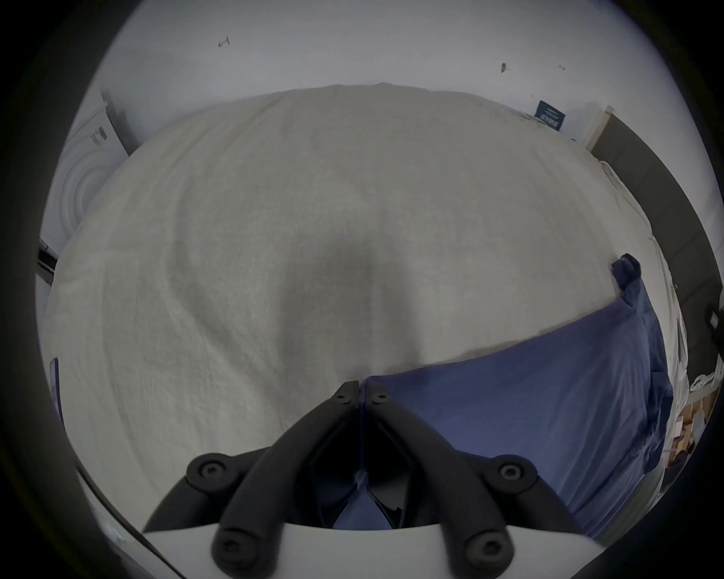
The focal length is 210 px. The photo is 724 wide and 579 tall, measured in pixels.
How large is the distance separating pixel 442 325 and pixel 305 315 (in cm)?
9.3

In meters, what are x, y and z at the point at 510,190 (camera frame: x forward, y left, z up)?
(0.208, -0.184, 0.124)

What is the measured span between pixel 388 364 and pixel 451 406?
53 millimetres

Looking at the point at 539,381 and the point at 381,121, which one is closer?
the point at 539,381

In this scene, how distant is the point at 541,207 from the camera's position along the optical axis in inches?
7.95

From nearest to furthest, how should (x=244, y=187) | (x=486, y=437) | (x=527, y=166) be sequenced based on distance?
1. (x=486, y=437)
2. (x=244, y=187)
3. (x=527, y=166)

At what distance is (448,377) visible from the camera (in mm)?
125

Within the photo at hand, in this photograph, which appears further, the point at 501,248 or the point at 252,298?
the point at 501,248

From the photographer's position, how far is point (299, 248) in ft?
0.525

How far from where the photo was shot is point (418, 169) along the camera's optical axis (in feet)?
0.687

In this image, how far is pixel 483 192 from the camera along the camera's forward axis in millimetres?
199

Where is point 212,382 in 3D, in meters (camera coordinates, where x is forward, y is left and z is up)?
(0.116, 0.105, -0.064)

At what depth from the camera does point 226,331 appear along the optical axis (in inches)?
5.17

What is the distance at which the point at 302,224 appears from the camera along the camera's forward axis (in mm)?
170

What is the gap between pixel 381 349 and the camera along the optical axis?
13.2 centimetres

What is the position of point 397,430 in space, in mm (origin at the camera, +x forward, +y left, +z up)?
(65, -12, -50)

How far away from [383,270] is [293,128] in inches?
11.47

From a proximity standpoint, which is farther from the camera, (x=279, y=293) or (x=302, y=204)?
(x=302, y=204)

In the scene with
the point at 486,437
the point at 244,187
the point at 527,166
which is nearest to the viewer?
the point at 486,437

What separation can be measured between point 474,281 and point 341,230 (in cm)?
11.4

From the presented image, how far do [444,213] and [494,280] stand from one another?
0.076 meters

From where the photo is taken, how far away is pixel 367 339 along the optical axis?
5.26 inches

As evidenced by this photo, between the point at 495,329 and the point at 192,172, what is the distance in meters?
0.416
